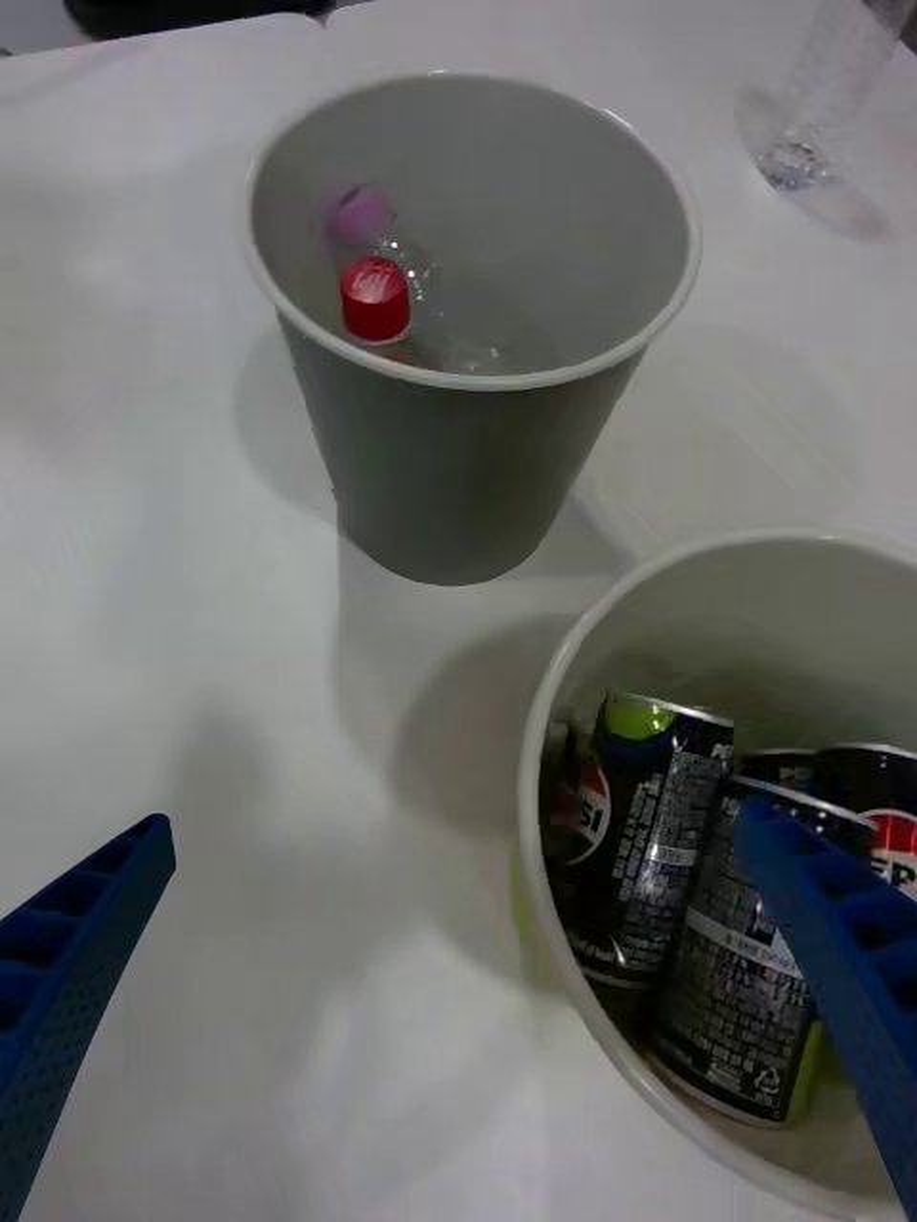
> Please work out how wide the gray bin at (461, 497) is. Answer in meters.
It's about 0.191 meters across.
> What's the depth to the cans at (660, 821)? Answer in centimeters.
I'd estimate 27.0 centimeters.
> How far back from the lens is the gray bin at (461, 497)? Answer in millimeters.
Depth: 385 millimeters.
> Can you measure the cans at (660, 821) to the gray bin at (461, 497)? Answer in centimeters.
About 19.0 centimeters, straight-line.
